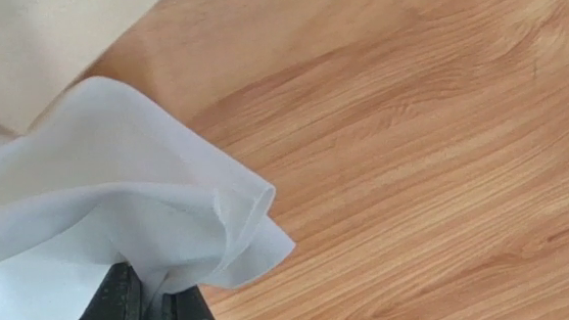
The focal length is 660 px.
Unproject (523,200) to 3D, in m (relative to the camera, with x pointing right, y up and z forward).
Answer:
(0.075, -0.014, 0.228)

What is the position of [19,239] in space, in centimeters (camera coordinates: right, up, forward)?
(-5.9, -1.8, 14.0)

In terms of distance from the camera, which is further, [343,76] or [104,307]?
[343,76]

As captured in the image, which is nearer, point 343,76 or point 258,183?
point 258,183

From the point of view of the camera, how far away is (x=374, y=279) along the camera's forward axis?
21.4cm

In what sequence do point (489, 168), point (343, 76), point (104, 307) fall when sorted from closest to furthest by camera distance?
point (104, 307) < point (343, 76) < point (489, 168)

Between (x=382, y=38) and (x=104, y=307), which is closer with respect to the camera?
(x=104, y=307)

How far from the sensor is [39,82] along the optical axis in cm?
13.3

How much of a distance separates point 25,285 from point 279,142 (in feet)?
0.243

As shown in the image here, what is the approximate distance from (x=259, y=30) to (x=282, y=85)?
0.052ft

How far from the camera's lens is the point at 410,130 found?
0.194 m

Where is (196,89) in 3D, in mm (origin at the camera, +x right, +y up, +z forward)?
(-21, 17, 158)

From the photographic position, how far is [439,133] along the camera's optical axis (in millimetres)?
199

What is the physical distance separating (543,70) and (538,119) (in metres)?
0.016

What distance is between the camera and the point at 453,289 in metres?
0.234

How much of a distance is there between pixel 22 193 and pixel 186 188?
37mm

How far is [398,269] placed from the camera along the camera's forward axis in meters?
0.217

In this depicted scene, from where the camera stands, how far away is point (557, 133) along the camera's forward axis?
22.1 centimetres

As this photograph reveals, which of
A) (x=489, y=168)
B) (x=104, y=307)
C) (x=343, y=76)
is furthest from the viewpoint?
(x=489, y=168)

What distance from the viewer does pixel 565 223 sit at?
24.4cm

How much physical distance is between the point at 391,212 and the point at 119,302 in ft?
0.354

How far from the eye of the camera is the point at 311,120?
17.7 centimetres

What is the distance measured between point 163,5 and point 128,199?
0.149 ft
